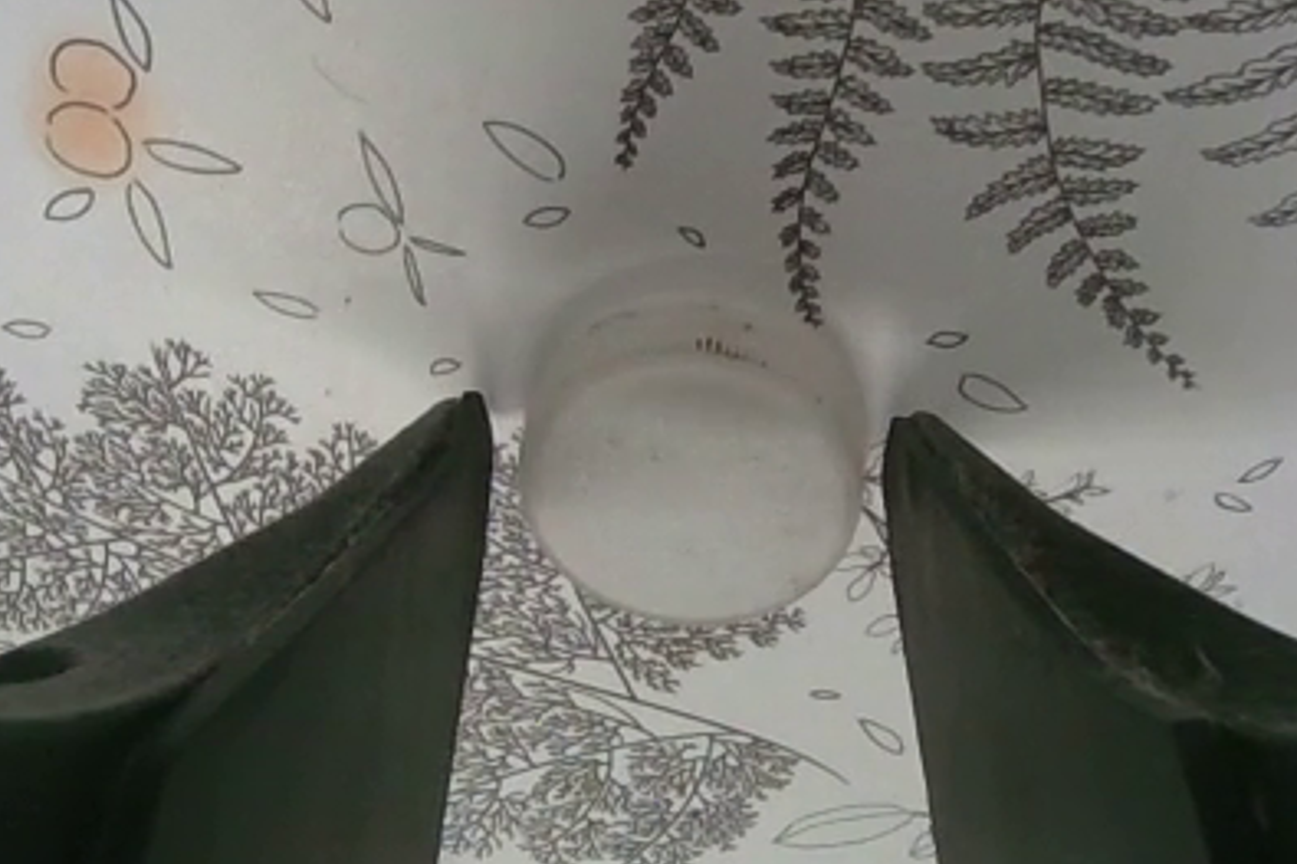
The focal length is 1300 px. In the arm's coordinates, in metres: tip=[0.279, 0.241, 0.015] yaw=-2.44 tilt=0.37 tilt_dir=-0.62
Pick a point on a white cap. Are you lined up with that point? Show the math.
White cap: at (694, 474)
Going straight down, the gripper lands at: (684, 433)
Offset right in the picture ≈ 0.003 m
Offset up in the picture ≈ 0.003 m
Picture right, in the arm's axes = (cos(yaw), sin(yaw)) = (cos(-2.44), sin(-2.44)) = (-0.764, -0.645)
Picture up, in the arm's axes = (-sin(yaw), cos(yaw)) = (0.645, -0.764)
Move = offset right × picture right + offset up × picture up = 0.003 × (-0.764, -0.645) + 0.003 × (0.645, -0.764) = (0.000, -0.004) m
Goal = tip + move = (0.279, 0.241) + (0.000, -0.004) = (0.279, 0.237) m
Distance to move = √(0.000² + (-0.004)²) = 0.004 m
Lined up (within 0.02 m)? 0.004 < 0.02, so yes
